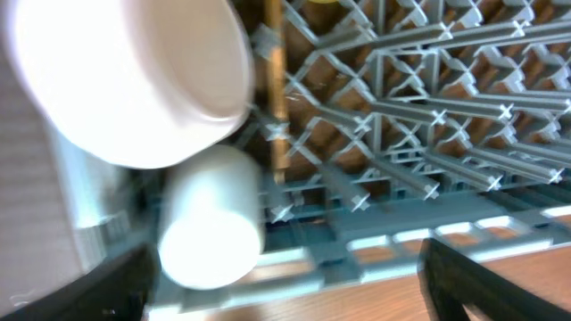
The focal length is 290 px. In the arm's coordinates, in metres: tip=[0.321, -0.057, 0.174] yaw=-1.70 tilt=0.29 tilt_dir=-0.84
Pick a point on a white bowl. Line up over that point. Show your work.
White bowl: pixel (134, 68)
Going straight down, the gripper lands at: (251, 169)
Error right in the picture ≈ -0.052 m
Error up in the picture ≈ 0.066 m
Picture right, in the arm's axes = (cos(yaw), sin(yaw)) = (cos(-1.70), sin(-1.70)) = (-0.129, -0.992)
Picture up, in the arm's axes = (-sin(yaw), cos(yaw)) = (0.992, -0.129)
Move = error right × picture right + error up × picture up = -0.052 × (-0.129, -0.992) + 0.066 × (0.992, -0.129) = (0.072, 0.043) m
Target = tip + move = (0.321, -0.057) + (0.072, 0.043) = (0.393, -0.014) m
Distance to move = √(0.072² + 0.043²) = 0.084 m
Already lined up (within 0.02 m)? 0.084 ≥ 0.02, so no
